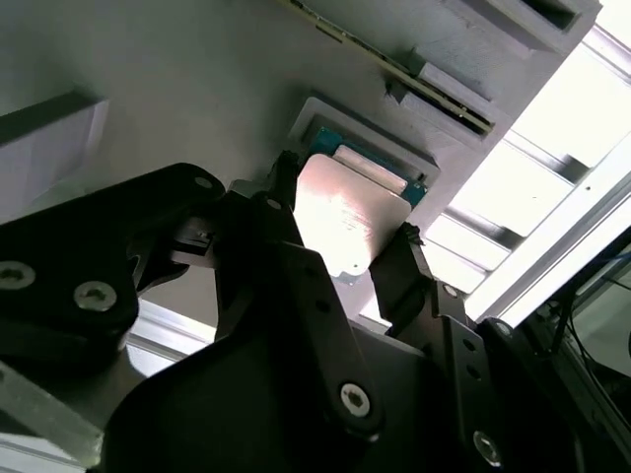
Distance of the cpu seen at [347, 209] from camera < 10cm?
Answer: no
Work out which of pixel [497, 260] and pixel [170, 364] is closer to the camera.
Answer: pixel [497, 260]
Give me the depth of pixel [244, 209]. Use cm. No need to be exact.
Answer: 11cm
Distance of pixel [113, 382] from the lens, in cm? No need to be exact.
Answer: 6cm
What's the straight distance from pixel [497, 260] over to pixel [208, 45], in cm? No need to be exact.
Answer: 16cm
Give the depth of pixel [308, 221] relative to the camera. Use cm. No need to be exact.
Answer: 14cm
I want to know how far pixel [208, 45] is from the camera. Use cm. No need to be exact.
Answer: 14cm
